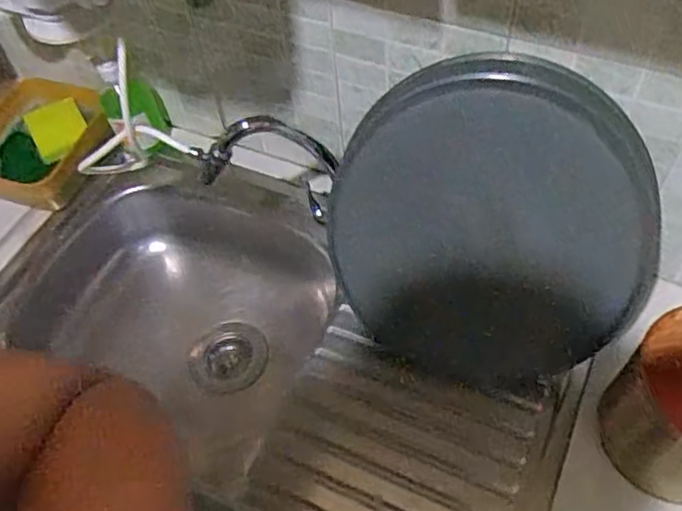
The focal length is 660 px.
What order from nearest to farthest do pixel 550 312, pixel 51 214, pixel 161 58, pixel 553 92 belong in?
pixel 553 92 < pixel 550 312 < pixel 161 58 < pixel 51 214

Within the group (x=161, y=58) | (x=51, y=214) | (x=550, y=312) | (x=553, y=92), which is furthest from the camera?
(x=51, y=214)

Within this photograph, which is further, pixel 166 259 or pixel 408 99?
pixel 166 259

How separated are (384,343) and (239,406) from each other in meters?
0.211

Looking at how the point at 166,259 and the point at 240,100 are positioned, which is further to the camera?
the point at 166,259

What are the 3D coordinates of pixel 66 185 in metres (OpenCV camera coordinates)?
(-0.410, -0.104, 0.999)

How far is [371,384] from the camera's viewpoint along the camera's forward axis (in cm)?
77.6

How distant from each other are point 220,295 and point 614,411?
1.973 feet

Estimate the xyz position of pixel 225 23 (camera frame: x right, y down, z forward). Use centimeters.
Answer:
(-13.8, -27.9, 80.0)

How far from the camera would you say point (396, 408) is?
758mm

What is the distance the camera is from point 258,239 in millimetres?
997

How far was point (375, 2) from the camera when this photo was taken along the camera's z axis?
64.6cm

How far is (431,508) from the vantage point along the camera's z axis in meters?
0.696

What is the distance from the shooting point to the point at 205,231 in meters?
1.024

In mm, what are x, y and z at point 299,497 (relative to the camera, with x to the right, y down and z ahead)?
(-45, 264, 717)

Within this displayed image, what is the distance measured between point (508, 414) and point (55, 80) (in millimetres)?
848

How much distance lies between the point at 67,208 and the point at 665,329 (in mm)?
838

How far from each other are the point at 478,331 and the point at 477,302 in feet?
0.119

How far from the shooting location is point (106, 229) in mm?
1029

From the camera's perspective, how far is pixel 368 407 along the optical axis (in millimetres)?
763

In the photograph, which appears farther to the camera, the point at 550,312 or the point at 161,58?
the point at 161,58

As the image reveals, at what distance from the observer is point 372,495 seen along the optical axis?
711mm

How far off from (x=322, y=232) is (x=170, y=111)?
1.078 feet
